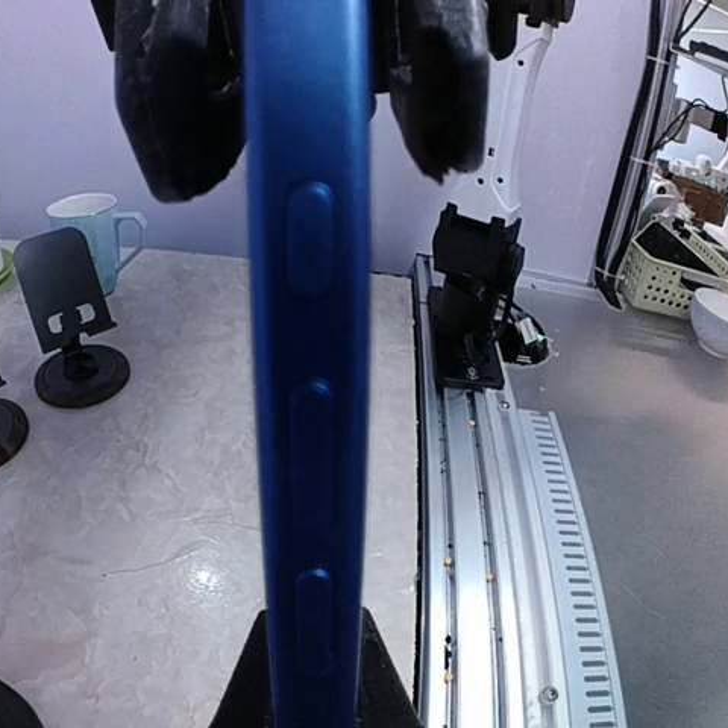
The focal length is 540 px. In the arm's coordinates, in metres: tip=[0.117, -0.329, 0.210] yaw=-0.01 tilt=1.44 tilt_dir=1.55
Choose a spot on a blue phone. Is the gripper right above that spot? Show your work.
Blue phone: pixel (307, 49)
Going straight down, the gripper lands at: (313, 630)
Error right in the picture ≈ -0.005 m
Error up in the picture ≈ 0.000 m
Picture right, in the arm's axes = (cos(yaw), sin(yaw)) = (cos(-0.01), sin(-0.01)) = (1.000, -0.010)
Picture up, in the arm's axes = (-sin(yaw), cos(yaw)) = (0.010, 1.000)
Move = error right * picture right + error up * picture up = -0.005 * (1.000, -0.010) + 0.000 * (0.010, 1.000) = (-0.005, 0.000) m
New position = tip + move = (0.117, -0.329) + (-0.005, 0.000) = (0.112, -0.329) m
Distance to move = sqrt((-0.005)^2 + 0.000^2) = 0.005 m
Lined up (within 0.02 m)? 0.005 < 0.02, so yes
